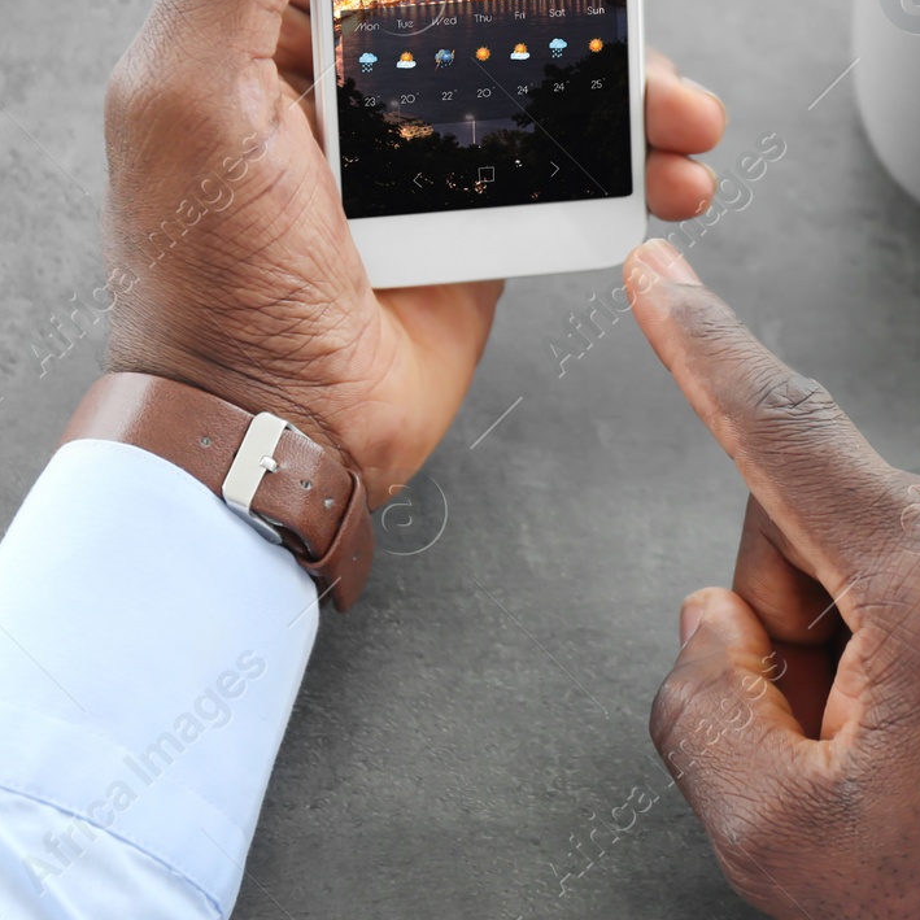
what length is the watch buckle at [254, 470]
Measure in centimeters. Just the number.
2.3
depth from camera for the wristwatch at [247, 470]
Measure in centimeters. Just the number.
45.0
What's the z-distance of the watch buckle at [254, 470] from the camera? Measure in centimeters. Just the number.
45.1
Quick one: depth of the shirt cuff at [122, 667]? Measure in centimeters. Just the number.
42.8
